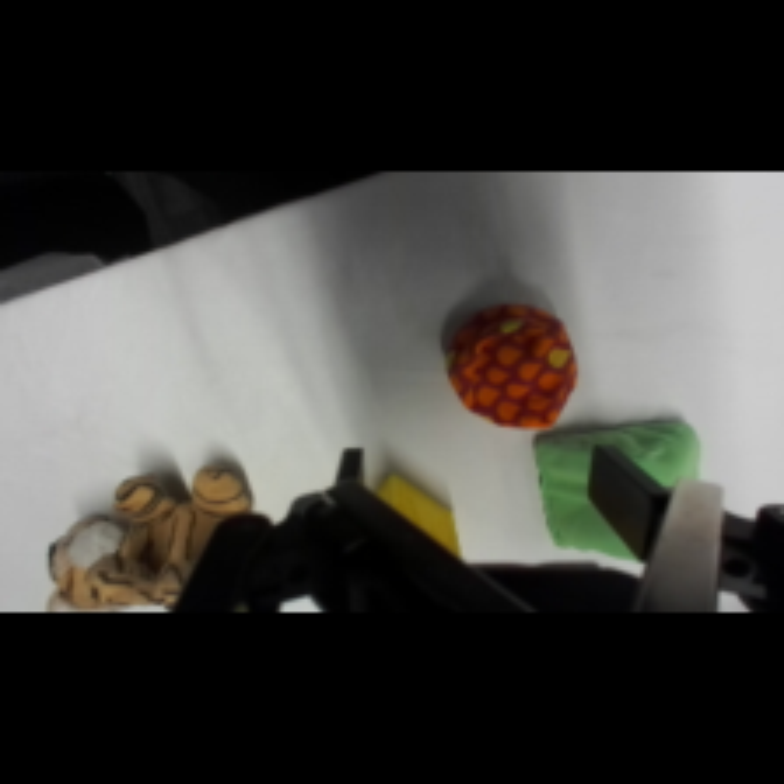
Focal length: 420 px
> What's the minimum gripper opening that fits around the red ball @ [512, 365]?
6.9 cm
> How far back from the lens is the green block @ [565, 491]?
27.7 cm
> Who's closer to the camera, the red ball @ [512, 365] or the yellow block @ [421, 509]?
the red ball
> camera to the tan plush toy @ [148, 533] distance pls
27.8 cm
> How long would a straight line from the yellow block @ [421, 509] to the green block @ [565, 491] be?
9.5 cm
